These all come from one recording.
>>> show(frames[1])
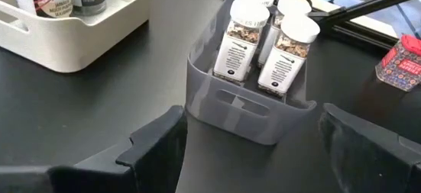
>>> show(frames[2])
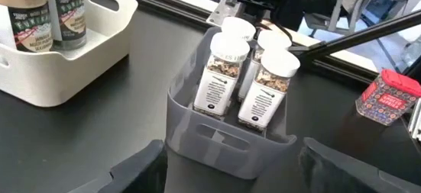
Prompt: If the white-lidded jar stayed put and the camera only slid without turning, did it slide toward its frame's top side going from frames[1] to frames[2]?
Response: yes

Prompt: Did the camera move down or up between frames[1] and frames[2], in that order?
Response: up

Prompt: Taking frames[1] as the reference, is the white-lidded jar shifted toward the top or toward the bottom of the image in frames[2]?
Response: toward the bottom

